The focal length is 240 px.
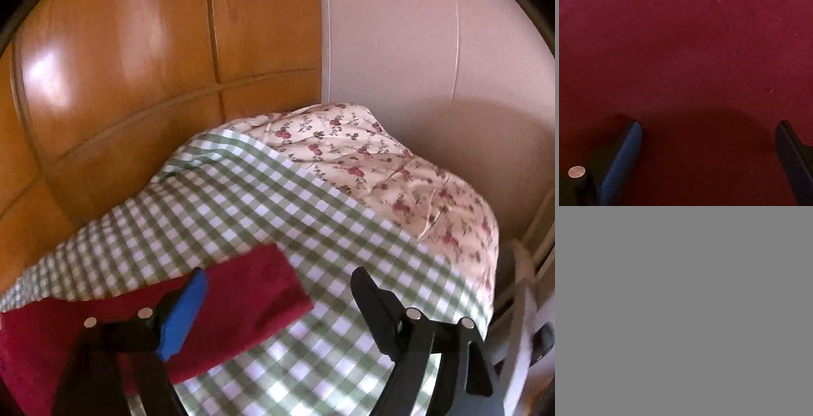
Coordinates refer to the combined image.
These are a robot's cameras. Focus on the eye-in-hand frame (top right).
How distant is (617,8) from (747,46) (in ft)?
0.313

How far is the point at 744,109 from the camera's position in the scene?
142mm

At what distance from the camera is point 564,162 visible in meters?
0.115

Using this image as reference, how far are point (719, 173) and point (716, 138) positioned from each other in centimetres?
2.0

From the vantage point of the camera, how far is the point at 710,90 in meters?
0.143

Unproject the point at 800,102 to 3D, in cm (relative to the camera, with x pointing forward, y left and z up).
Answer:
(15.0, -7.6, -0.2)

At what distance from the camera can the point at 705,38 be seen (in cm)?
16.0

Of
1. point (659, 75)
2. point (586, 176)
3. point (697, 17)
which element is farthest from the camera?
point (697, 17)

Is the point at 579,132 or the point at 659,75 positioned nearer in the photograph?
the point at 579,132

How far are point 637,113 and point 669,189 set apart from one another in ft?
0.142

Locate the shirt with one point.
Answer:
[709,38]

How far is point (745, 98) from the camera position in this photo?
14.5 centimetres

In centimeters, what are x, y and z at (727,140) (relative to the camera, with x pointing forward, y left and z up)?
(13.3, -2.2, -2.1)

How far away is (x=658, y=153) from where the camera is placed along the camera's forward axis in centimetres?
12.6

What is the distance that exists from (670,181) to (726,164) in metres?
0.031

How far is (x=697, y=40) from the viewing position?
15.9 cm

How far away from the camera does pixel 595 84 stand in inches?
5.25
